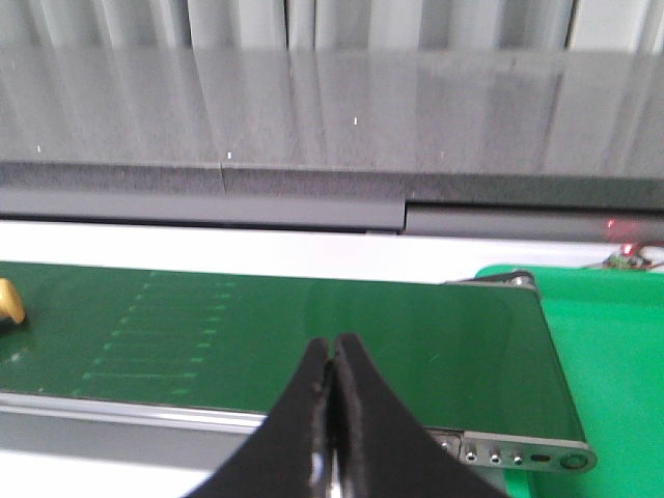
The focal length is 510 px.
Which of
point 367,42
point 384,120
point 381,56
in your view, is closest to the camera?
point 384,120

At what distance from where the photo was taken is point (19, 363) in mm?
382

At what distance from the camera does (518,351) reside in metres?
0.38

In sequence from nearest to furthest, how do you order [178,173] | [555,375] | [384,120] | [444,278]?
[555,375]
[444,278]
[178,173]
[384,120]

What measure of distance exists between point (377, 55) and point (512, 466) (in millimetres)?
903

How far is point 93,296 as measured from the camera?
44.6 centimetres

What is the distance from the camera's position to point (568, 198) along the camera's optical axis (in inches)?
22.68

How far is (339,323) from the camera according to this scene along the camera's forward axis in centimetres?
41.0

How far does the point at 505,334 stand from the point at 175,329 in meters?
0.26

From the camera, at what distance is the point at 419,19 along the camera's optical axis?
107.8cm

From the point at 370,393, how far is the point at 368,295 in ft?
1.15

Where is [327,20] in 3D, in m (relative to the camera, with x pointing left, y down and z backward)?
(0.003, -0.462, -1.096)

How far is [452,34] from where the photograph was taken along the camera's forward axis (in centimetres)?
112.0

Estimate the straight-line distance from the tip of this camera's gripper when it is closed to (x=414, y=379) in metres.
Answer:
0.26

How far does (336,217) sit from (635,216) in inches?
13.68

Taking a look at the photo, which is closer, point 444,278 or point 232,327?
point 232,327

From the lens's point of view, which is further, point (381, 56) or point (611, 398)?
point (381, 56)

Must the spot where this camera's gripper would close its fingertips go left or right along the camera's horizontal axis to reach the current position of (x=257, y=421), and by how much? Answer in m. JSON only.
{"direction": "left", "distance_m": 0.050}

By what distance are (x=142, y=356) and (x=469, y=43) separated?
99.1 centimetres

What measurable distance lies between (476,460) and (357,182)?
34.4cm

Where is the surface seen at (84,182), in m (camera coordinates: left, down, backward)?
(0.302, -0.068, -0.636)

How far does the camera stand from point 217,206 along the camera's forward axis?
0.65 m

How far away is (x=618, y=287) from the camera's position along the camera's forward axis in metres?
0.51

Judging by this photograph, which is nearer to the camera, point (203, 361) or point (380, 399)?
point (380, 399)

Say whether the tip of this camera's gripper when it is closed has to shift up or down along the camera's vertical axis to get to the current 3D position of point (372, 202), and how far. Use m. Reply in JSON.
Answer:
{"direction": "up", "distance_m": 0.074}

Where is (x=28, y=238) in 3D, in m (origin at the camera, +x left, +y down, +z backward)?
(0.379, 0.001, -0.652)

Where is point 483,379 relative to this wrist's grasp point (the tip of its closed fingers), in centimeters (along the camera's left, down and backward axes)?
(-10.6, 6.7, -24.2)
